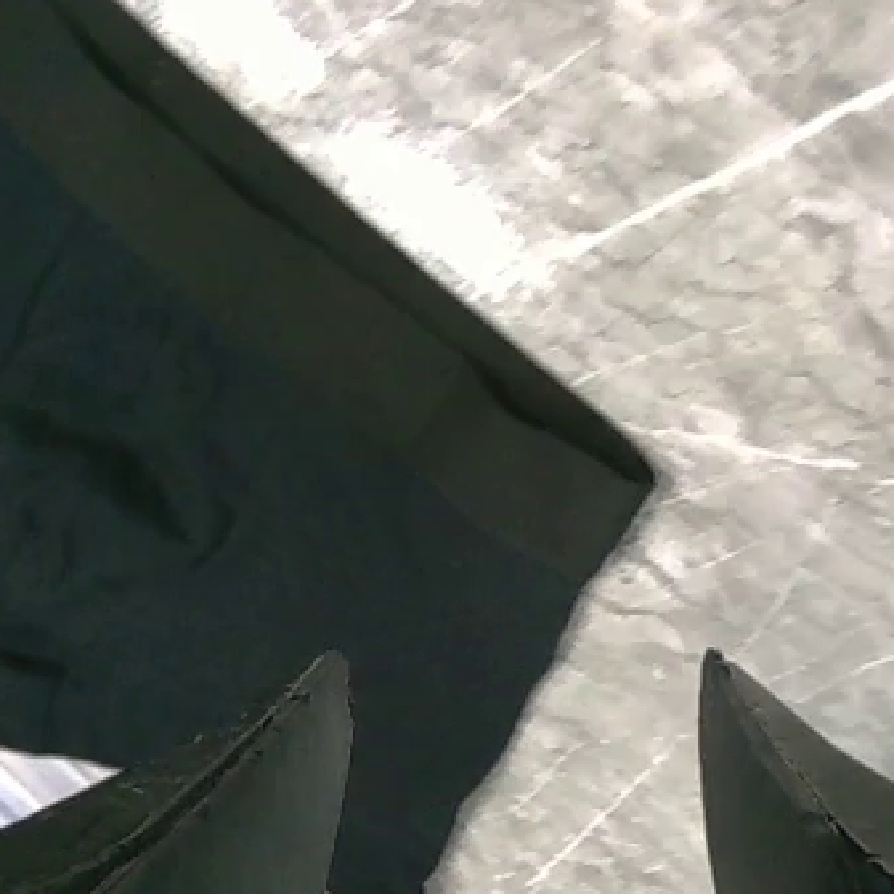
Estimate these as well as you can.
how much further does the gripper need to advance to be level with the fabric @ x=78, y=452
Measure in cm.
Roughly 15.8 centimeters

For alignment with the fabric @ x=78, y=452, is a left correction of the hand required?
Yes

